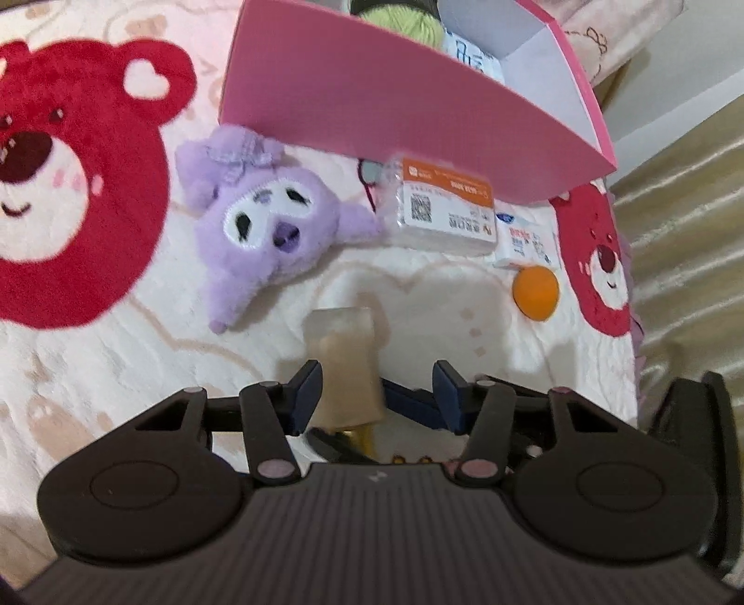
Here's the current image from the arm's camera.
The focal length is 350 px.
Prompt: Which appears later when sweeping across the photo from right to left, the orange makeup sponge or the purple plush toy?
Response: The purple plush toy.

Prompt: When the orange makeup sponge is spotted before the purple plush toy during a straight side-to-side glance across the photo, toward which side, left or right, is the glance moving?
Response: Left.

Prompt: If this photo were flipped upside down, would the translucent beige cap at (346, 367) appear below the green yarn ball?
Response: No.

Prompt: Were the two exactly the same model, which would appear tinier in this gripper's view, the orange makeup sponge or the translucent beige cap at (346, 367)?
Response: The orange makeup sponge.

